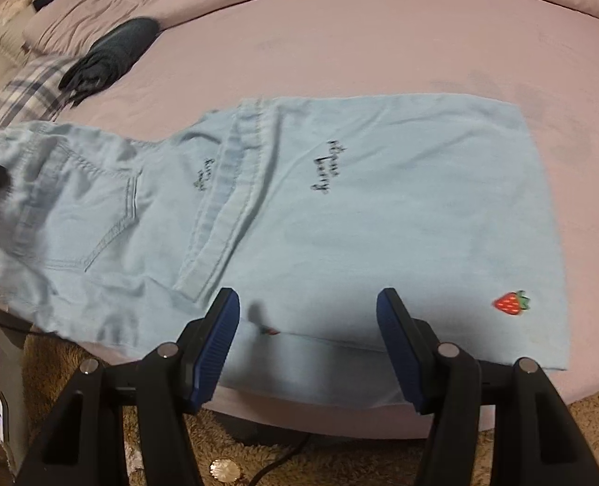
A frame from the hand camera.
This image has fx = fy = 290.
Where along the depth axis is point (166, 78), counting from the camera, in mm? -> It's about 330 mm away.
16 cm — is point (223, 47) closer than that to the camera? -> no
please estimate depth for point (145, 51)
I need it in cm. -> I'd estimate 44.6 cm.
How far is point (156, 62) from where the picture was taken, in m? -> Around 0.383 m.
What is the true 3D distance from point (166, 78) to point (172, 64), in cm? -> The distance is about 4.8 cm.
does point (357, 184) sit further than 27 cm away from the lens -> no
